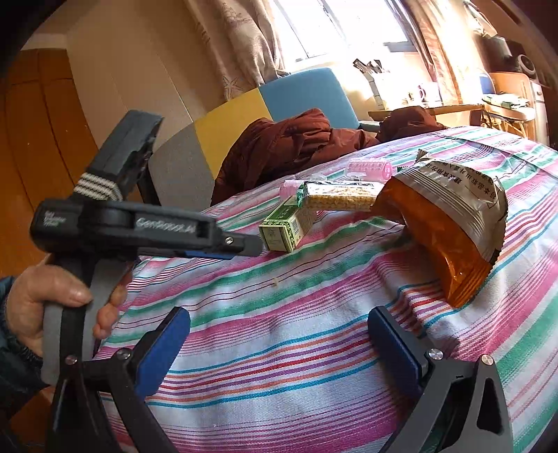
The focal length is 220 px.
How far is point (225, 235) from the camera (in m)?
0.155
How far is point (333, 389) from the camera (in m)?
0.086
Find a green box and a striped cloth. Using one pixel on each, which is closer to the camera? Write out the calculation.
Green box: pixel (283, 228), depth: about 19.5 cm
Striped cloth: pixel (278, 367), depth: about 10.9 cm
Depths: 10.9 < 19.5
Closer: striped cloth
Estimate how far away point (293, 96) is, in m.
0.823
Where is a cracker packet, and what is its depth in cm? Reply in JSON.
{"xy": [320, 195], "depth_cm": 19.8}
